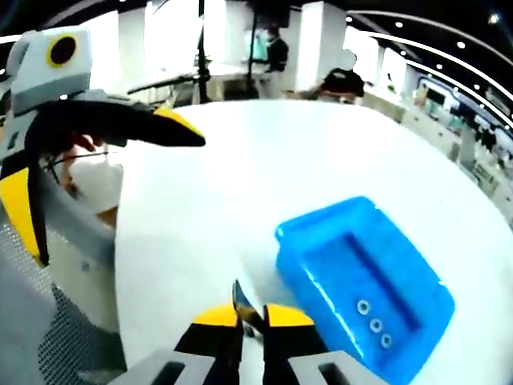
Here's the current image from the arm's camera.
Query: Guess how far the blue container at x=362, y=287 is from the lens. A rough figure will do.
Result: ~168 millimeters
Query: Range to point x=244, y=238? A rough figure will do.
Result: ~216 millimeters
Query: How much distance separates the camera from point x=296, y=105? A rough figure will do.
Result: ~700 millimeters
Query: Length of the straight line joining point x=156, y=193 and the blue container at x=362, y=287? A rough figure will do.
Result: ~291 millimeters
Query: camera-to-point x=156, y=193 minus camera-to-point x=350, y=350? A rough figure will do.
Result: ~174 millimeters
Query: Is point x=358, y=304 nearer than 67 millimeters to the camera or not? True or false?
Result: False
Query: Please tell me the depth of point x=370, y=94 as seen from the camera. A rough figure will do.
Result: ~2655 millimeters
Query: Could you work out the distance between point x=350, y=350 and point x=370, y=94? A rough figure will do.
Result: ~3619 millimeters
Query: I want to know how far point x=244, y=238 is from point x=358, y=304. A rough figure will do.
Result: ~140 millimeters
